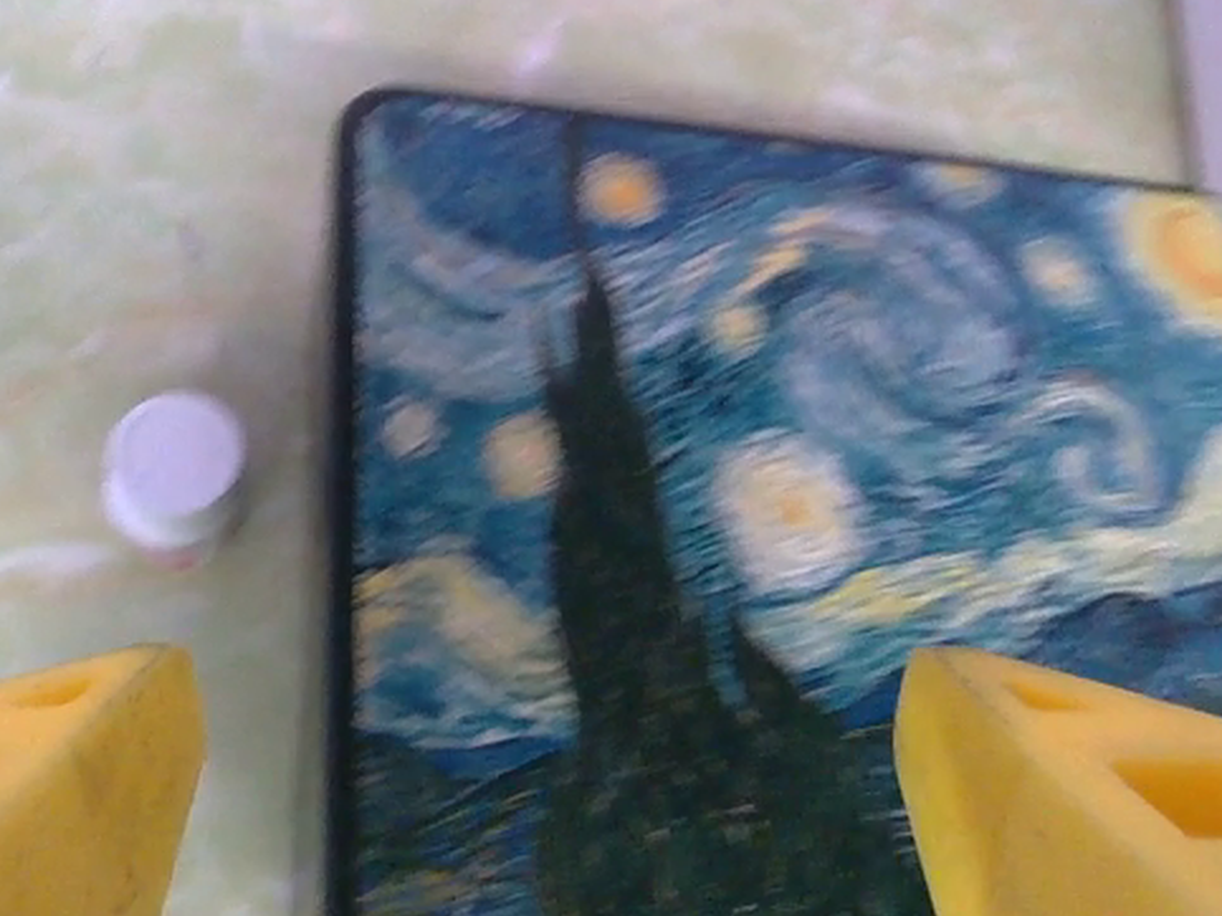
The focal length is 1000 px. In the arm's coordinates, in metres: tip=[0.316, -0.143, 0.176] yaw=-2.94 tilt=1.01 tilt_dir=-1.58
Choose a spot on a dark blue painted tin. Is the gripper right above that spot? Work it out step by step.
Dark blue painted tin: at (790, 479)
Where the gripper would land: (399, 704)
Offset right in the picture ≈ 0.073 m
Offset up in the picture ≈ 0.044 m
Picture right, in the arm's axes = (cos(yaw), sin(yaw)) = (cos(-2.94), sin(-2.94)) = (-0.980, -0.200)
Picture up, in the arm's axes = (-sin(yaw), cos(yaw)) = (0.200, -0.980)
Move = offset right × picture right + offset up × picture up = 0.073 × (-0.980, -0.200) + 0.044 × (0.200, -0.980) = (-0.063, -0.058) m
New position = tip + move = (0.316, -0.143) + (-0.063, -0.058) = (0.253, -0.201) m
Length of the move = √((-0.063)² + (-0.058)²) = 0.086 m
Lined up (within 0.02 m)? 0.086 ≥ 0.02, so no
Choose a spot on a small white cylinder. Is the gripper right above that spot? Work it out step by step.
Small white cylinder: at (175, 466)
Where the gripper would land: (399, 704)
Offset right in the picture ≈ -0.041 m
Offset up in the picture ≈ 0.044 m
Picture right, in the arm's axes = (cos(yaw), sin(yaw)) = (cos(-2.94), sin(-2.94)) = (-0.980, -0.200)
Picture up, in the arm's axes = (-sin(yaw), cos(yaw)) = (0.200, -0.980)
Move = offset right × picture right + offset up × picture up = -0.041 × (-0.980, -0.200) + 0.044 × (0.200, -0.980) = (0.049, -0.035) m
New position = tip + move = (0.316, -0.143) + (0.049, -0.035) = (0.365, -0.178) m
Length of the move = √(0.049² + (-0.035)²) = 0.060 m
Lined up (within 0.02 m)? 0.060 ≥ 0.02, so no
